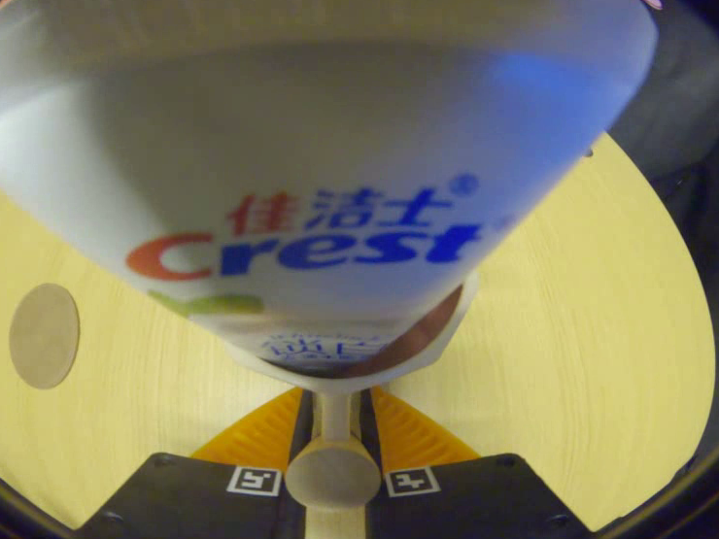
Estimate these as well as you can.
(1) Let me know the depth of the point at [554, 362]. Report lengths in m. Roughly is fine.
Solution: About 0.17 meters
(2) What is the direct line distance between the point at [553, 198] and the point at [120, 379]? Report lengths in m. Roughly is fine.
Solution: About 0.37 meters
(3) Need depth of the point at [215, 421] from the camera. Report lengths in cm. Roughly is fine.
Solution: About 14 centimeters
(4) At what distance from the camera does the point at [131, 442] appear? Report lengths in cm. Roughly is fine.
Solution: About 12 centimeters
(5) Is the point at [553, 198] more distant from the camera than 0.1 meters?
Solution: Yep
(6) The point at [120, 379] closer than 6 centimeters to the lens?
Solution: Nope
